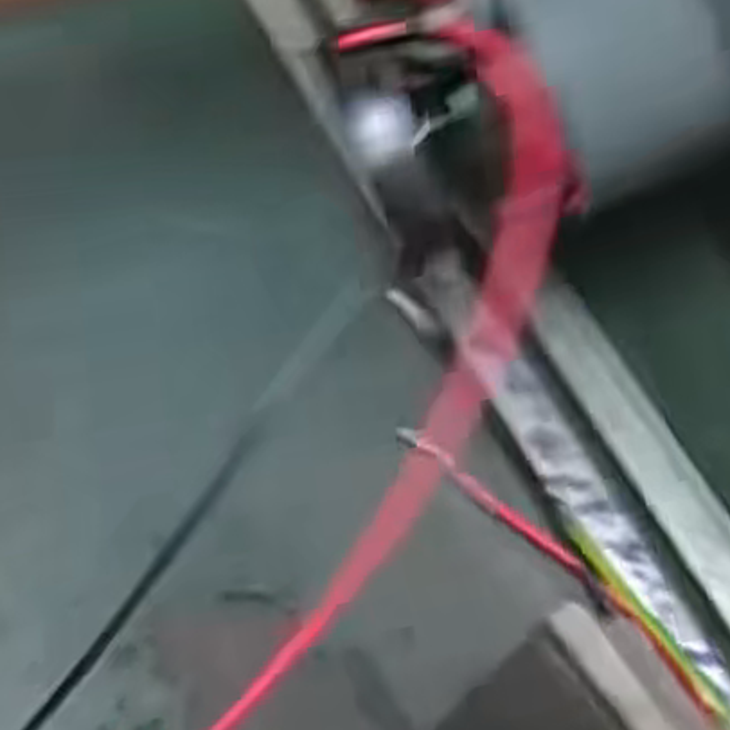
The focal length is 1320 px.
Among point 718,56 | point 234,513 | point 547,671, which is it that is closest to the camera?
point 547,671

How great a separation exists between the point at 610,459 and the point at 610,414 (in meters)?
0.014

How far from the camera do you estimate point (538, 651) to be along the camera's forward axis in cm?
30.7

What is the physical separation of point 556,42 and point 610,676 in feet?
0.569

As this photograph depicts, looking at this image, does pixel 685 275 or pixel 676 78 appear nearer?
pixel 676 78

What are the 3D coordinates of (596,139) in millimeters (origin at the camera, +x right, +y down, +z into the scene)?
(68, -66, 381)

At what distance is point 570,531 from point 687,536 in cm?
3.5

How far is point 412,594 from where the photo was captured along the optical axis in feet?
1.296

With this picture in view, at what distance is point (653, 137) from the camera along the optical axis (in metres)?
0.382

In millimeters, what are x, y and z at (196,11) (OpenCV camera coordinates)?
(-64, -135, 495)

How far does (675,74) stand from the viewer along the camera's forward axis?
1.220 ft

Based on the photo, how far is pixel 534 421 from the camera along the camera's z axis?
0.419 metres

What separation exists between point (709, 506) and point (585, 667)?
0.397ft

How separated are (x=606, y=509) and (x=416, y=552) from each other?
60 millimetres

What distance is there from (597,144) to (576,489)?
0.348 feet

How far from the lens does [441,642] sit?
1.273ft

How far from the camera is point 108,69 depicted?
0.478 meters

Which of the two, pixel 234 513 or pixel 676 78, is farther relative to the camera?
pixel 234 513

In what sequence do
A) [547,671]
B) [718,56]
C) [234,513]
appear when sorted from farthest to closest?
[234,513] > [718,56] > [547,671]

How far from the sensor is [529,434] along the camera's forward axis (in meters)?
0.417

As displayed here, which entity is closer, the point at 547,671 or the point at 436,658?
the point at 547,671

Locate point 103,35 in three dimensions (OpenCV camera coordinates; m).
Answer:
(-0.097, -0.122, 0.481)

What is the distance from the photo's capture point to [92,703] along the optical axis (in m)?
0.382
